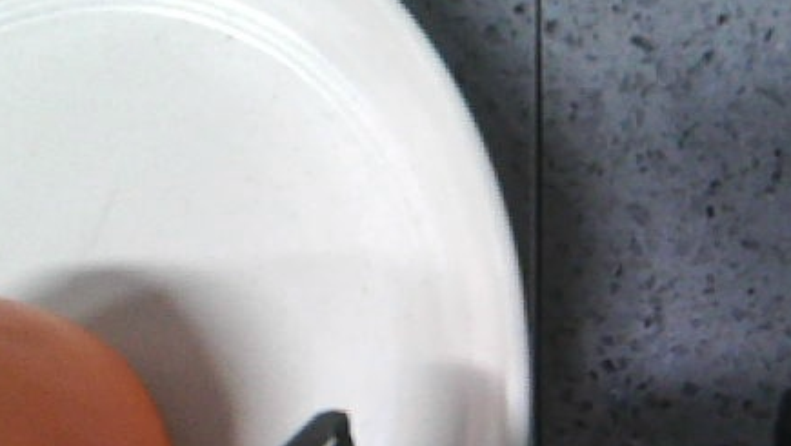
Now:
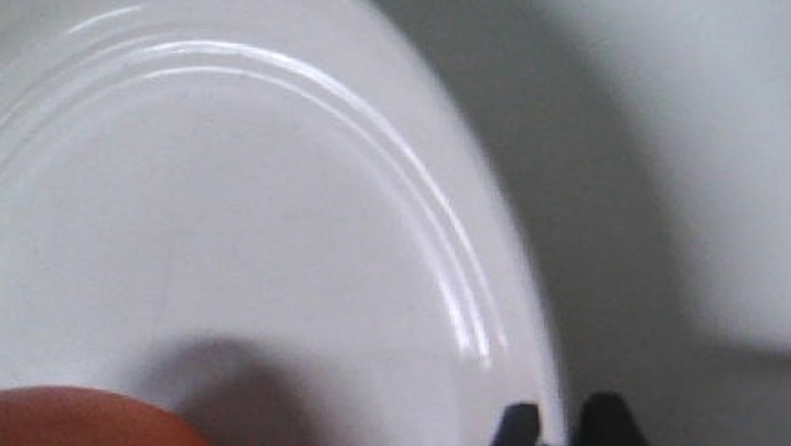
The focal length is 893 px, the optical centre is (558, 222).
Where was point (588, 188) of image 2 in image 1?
out of view
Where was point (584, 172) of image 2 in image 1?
out of view
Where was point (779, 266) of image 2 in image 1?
out of view
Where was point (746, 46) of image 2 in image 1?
out of view
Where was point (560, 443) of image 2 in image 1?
on the gripper
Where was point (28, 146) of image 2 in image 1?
out of view
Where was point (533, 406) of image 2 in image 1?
on the gripper
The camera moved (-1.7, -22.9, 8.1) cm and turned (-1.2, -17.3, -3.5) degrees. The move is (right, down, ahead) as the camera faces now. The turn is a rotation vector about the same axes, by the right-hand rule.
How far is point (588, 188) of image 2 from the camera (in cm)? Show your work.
Same point in image 1: out of view, so can't triangulate
Depth by eye ≈ 15.4 cm
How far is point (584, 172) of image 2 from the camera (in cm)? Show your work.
Same point in image 1: out of view, so can't triangulate
Depth by eye ≈ 15.5 cm
